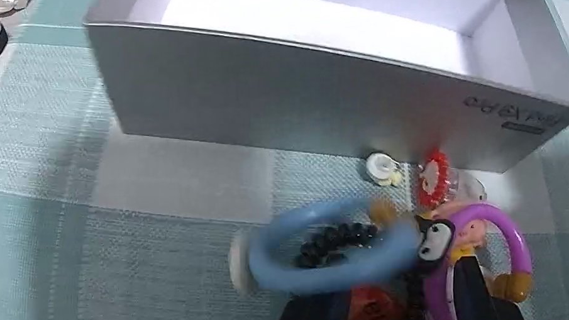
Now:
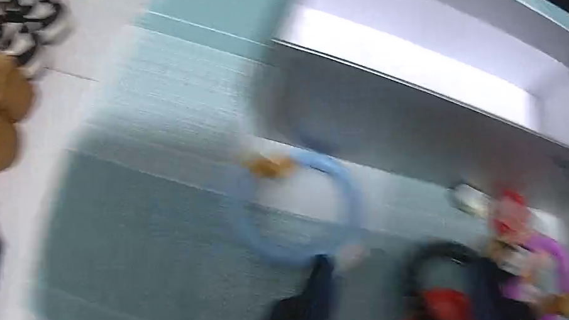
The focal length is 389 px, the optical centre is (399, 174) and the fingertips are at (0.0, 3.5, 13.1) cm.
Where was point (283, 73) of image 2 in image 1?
[110, 56]
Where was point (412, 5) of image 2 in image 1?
out of view
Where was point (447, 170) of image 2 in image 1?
[351, 139]
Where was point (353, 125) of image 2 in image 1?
[222, 102]
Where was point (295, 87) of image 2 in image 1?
[128, 70]
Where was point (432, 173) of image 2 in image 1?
[334, 144]
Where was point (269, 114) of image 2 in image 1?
[121, 107]
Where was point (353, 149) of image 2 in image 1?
[230, 131]
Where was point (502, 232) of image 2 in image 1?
[428, 205]
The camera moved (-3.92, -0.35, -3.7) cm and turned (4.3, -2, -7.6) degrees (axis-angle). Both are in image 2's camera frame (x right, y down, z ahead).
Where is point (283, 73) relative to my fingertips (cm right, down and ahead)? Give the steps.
Same point in image 1: (110, 56)
Lens distortion: too large to triangulate
Depth ≈ 13.2 cm
Right of the camera ≈ -4.2 cm
Down from the camera ≈ -3.6 cm
From the fingertips = (right, down, depth) - fingertips = (-4.2, -3.6, 13.2) - (0.0, 3.5, 13.1) = (-4.2, -7.1, 0.1) cm
Between the fingers? no
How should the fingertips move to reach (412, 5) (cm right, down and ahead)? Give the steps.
Same point in image 1: out of view, so can't triangulate
Depth ≈ 20.5 cm
Right of the camera ≈ 0.7 cm
Down from the camera ≈ -9.6 cm
From the fingertips = (right, down, depth) - fingertips = (0.7, -9.6, 20.5) - (0.0, 3.5, 13.1) = (0.7, -13.1, 7.4) cm
Between the fingers? no
